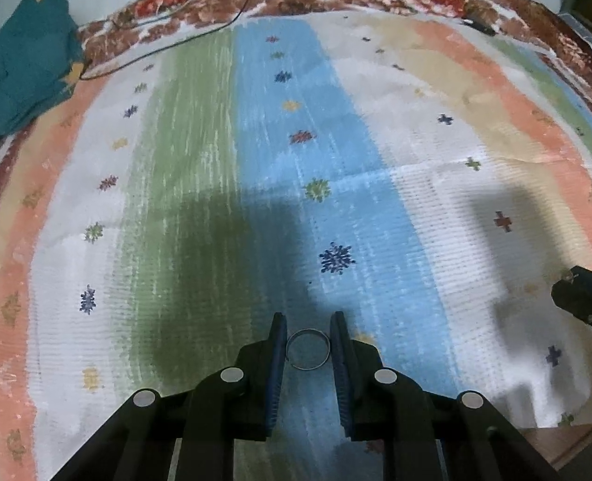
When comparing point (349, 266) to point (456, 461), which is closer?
point (456, 461)

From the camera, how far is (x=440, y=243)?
18.2 centimetres

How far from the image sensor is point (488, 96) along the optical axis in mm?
272

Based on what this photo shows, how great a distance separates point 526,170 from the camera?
21.0 centimetres

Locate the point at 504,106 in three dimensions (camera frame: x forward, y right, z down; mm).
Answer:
(263, 261, -174)

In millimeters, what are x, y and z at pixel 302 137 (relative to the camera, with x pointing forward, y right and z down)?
(238, 5, -90)

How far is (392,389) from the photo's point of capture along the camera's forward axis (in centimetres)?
6.7

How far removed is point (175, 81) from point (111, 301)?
0.281 meters

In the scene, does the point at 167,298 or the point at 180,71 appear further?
the point at 180,71

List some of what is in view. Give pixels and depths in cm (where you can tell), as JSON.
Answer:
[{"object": "crumpled teal cloth", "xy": [18, 84]}, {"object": "thin silver ring", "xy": [308, 349]}, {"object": "striped cloth", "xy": [256, 140], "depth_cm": 24.1}]

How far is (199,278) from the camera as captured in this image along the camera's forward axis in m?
0.182

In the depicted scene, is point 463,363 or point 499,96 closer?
point 463,363

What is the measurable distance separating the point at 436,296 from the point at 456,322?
0.022 metres

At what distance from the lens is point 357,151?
226mm

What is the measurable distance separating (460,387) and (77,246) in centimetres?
30.7

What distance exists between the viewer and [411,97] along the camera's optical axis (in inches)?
10.29

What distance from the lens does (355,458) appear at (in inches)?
4.87
